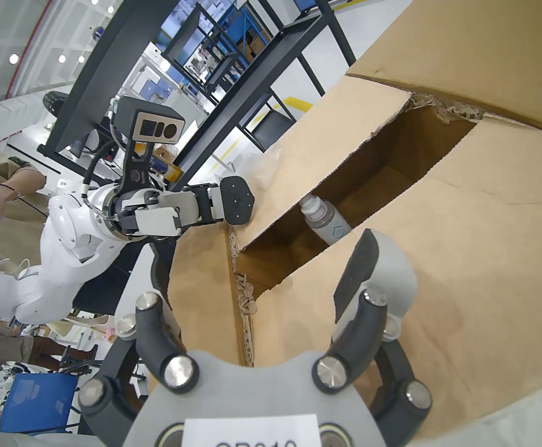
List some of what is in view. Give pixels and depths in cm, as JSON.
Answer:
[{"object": "grey bottle", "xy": [327, 218], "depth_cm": 24.3}]

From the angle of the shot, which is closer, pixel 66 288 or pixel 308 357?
pixel 308 357

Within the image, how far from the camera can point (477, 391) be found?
7.4 centimetres

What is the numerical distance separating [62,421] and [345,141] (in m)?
2.11

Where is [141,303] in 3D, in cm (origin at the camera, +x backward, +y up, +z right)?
(-7.6, -3.0, -4.8)

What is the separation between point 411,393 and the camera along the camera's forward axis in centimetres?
6.5

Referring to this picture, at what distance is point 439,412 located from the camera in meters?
0.08

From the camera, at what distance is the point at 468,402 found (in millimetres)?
75

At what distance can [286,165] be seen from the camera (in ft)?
0.81

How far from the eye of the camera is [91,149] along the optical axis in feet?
3.86

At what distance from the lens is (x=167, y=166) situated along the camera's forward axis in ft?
2.39

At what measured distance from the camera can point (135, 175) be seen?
0.22m

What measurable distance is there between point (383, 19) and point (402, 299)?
268.6 centimetres

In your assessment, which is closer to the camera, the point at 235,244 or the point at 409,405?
the point at 409,405

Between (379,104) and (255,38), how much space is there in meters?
3.54

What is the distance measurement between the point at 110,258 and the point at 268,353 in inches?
11.88

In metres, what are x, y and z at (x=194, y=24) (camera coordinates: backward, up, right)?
(-1.226, 1.284, -0.471)

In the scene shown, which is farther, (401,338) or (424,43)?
(424,43)
